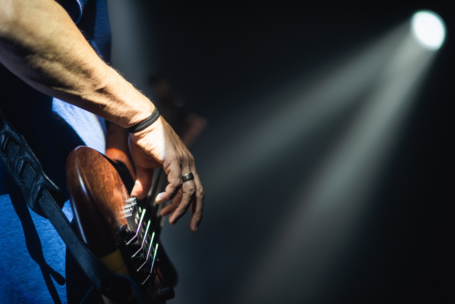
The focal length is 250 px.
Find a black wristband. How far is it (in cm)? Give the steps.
Location: (145, 122)
Edge pixels: (129, 132), (159, 112)
Span in pixels = sqrt((159 - 129)^2 + (132 - 112)^2) = 36 px
True span: about 6.0 cm
Depth = focal length * true span / span in pixels = 250 * 6.0 / 36 = 41.7 cm
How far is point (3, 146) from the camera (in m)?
0.34
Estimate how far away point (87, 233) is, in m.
0.31
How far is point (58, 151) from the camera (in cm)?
40.0
